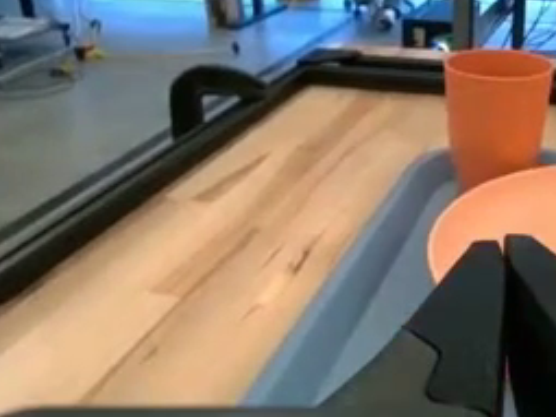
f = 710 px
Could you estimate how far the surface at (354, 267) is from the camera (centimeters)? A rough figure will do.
41 cm
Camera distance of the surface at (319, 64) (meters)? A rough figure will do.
0.82 m
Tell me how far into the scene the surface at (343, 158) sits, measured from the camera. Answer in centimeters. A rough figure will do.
61 cm
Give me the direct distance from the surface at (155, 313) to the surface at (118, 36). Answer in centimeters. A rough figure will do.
441 cm
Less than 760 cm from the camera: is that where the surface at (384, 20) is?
yes
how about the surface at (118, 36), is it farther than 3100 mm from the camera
yes
